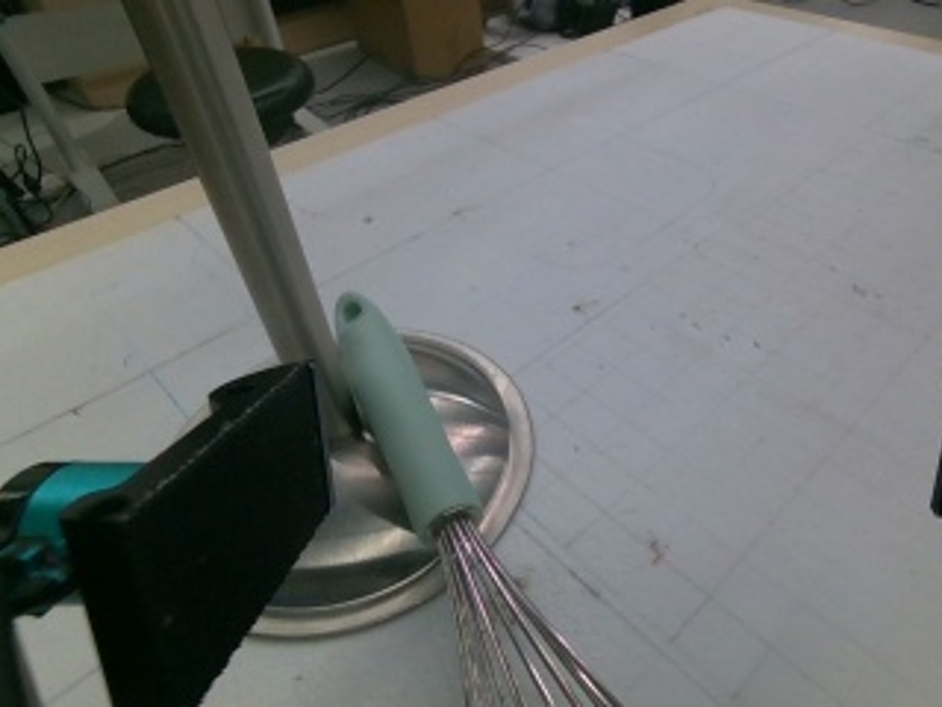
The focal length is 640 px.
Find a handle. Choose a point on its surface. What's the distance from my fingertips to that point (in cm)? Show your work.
Where the fingertips would meet: at (623, 395), depth ≈ 11.4 cm
Handle: at (378, 369), depth ≈ 23.6 cm
Ahead = object depth - fingertip depth = 23.6 - 11.4 = 12.2 cm
Right of the fingertips ≈ -8.0 cm
Down from the fingertips ≈ -0.2 cm
Straight-line distance = √(ahead² + right² + down²) = √(12.2² + (-8.0)² + (-0.2)²) = 14.6 cm
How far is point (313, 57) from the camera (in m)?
2.42
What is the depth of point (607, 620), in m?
0.21
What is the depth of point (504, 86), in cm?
54.5
